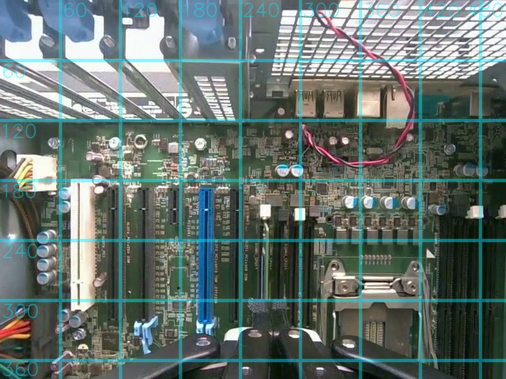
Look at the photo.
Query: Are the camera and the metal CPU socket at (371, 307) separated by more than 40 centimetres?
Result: no
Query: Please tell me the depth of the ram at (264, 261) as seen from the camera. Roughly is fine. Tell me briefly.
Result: 21 centimetres or so.
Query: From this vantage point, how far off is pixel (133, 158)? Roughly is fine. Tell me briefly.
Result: 21 centimetres.
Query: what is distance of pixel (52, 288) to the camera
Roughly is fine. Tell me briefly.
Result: Depth: 21 centimetres.
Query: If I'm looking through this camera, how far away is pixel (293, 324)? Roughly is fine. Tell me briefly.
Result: The camera is 21 centimetres from pixel (293, 324).
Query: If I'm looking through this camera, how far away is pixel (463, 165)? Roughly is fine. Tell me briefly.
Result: Maybe 21 centimetres.
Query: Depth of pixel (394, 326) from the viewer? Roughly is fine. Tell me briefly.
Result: Pixel (394, 326) sits about 21 centimetres away.
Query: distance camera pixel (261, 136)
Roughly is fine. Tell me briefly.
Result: 21 centimetres from the camera.
